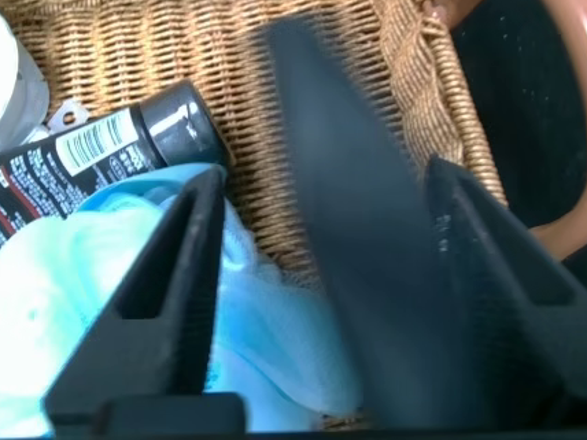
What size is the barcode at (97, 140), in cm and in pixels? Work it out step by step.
Physical size ≈ 3.7 cm
Edge pixels: (60, 159), (132, 123)
Size in the image = √((132 − 60)² + (159 − 123)²) = 80 px
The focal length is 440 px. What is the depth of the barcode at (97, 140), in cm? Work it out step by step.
Depth = focal length × physical size / size in the image = 440 × 3.7 / 80 = 20.4 cm
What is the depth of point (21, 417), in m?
0.11
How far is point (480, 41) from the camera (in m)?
0.26
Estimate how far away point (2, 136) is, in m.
0.22
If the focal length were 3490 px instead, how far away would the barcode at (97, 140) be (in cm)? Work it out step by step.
Depth = focal length × physical size / size in the image = 3490 × 3.7 / 80 = 161.4 cm
